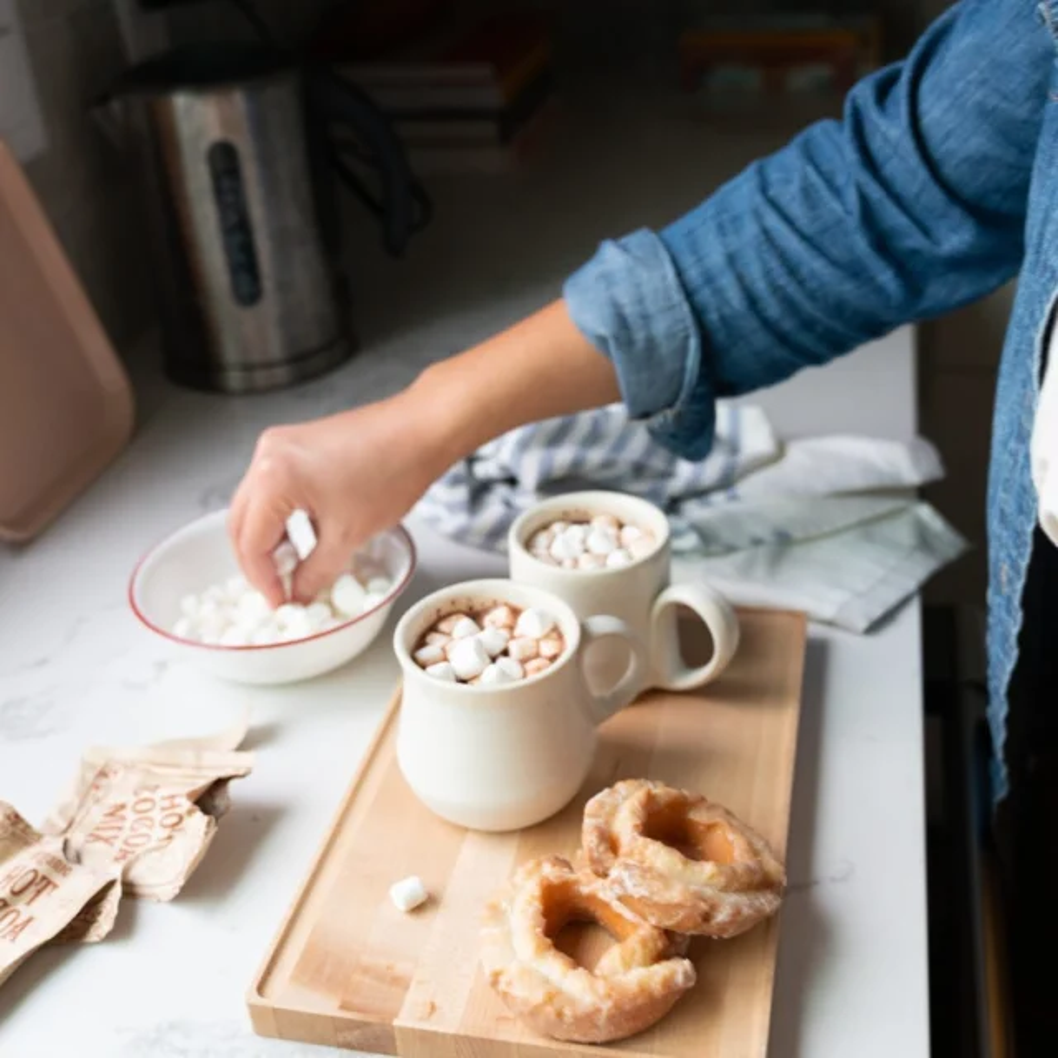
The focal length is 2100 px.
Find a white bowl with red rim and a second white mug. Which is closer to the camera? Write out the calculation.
White bowl with red rim: at (219, 564), depth ≈ 113.3 cm
Second white mug: at (629, 590), depth ≈ 101.9 cm
Comparison: 101.9 < 113.3
Closer: second white mug
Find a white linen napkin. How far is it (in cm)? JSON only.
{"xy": [731, 506], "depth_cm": 119.9}
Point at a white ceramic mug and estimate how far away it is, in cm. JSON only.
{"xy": [509, 719], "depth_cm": 92.8}
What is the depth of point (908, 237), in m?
1.083
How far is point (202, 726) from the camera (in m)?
1.049
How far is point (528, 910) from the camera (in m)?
0.888
